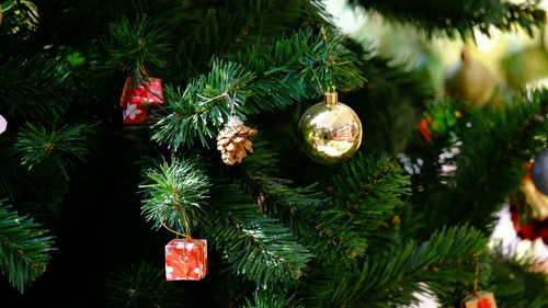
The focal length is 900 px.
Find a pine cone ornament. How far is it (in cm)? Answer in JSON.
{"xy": [235, 140], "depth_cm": 82.2}
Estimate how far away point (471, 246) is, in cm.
97.7
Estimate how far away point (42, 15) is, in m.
0.983
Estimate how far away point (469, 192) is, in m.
1.196
